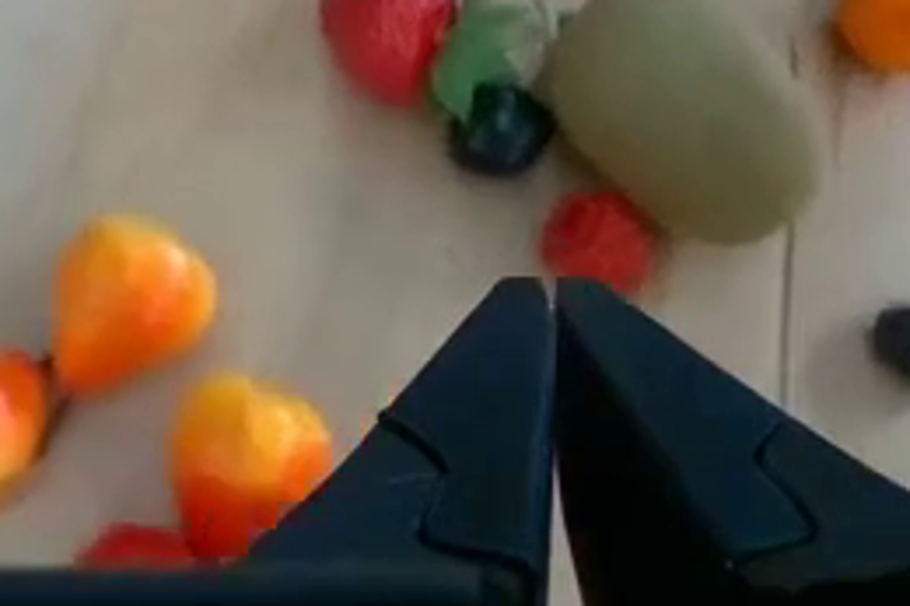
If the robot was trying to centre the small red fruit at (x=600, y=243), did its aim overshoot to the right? no
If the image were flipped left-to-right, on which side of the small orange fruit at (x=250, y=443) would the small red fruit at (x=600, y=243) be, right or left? left
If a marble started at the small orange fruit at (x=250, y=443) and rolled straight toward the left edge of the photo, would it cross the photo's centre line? no
